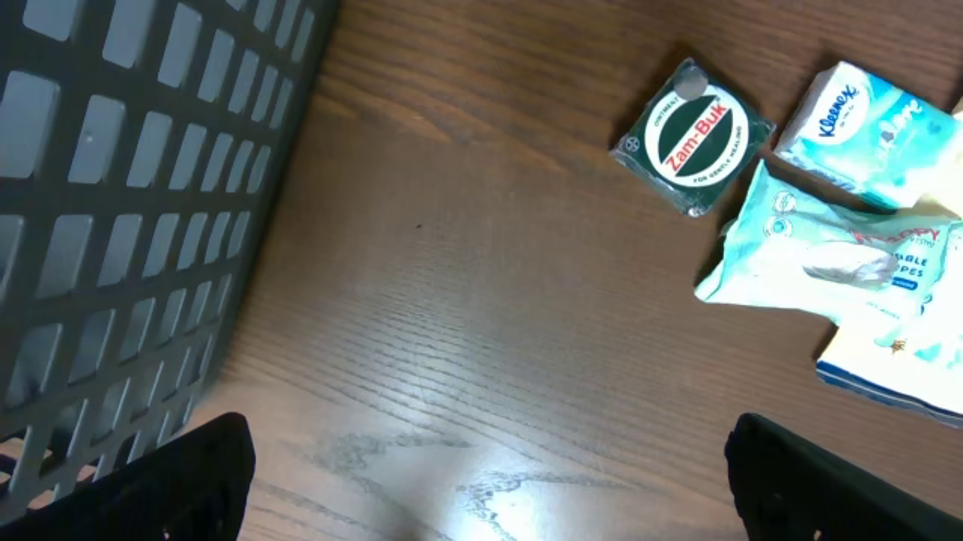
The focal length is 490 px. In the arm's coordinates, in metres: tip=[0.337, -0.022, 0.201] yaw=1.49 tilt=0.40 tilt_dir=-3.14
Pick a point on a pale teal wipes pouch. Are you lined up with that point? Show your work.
Pale teal wipes pouch: at (840, 263)
Going straight down, the gripper lands at: (495, 304)
Gap right in the picture ≈ 0.182 m
Gap up in the picture ≈ 0.030 m
Picture right, in the arm's axes = (cos(yaw), sin(yaw)) = (cos(1.49), sin(1.49)) = (0.081, 0.997)
Picture up, in the arm's axes = (-sin(yaw), cos(yaw)) = (-0.997, 0.081)
Move = gap right × picture right + gap up × picture up = 0.182 × (0.081, 0.997) + 0.030 × (-0.997, 0.081) = (-0.015, 0.184) m
Goal = tip + move = (0.337, -0.022) + (-0.015, 0.184) = (0.322, 0.162) m
Distance to move = √((-0.015)² + 0.184²) = 0.185 m
Lined up (within 0.02 m)? 0.185 ≥ 0.02, so no
